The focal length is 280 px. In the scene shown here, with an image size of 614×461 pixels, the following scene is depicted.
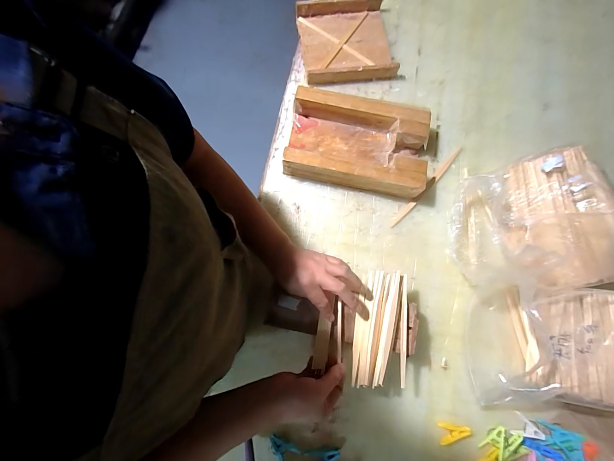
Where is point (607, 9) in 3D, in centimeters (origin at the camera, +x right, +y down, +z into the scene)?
(71.6, -52.6, 67.8)

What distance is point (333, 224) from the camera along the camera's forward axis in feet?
1.822

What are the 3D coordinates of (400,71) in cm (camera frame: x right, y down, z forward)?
(21.4, -36.5, 65.3)

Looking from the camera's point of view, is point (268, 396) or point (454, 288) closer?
point (268, 396)

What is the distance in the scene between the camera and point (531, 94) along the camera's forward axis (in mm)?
644

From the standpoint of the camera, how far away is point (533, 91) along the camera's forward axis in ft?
2.120

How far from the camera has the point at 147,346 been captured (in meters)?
0.204

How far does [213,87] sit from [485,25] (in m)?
1.825

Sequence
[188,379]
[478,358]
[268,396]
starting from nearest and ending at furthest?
[188,379] → [268,396] → [478,358]

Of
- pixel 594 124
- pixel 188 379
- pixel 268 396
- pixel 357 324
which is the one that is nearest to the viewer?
pixel 188 379

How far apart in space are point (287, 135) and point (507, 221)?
46.3 centimetres

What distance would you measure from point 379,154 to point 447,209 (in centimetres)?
17.7

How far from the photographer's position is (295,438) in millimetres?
472

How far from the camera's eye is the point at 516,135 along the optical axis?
2.063 feet

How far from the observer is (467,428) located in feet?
1.591

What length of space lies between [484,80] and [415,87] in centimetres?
15.6

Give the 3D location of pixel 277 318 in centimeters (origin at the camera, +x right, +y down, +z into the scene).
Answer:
(-4.7, 14.3, 46.1)

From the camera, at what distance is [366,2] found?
25.94 inches

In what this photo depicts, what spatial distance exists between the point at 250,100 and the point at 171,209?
2.006 m

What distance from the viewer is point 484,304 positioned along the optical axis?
1.786ft

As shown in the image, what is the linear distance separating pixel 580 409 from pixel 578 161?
44.0 cm

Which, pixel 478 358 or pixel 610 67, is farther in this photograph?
pixel 610 67

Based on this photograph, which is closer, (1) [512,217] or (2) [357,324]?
(2) [357,324]
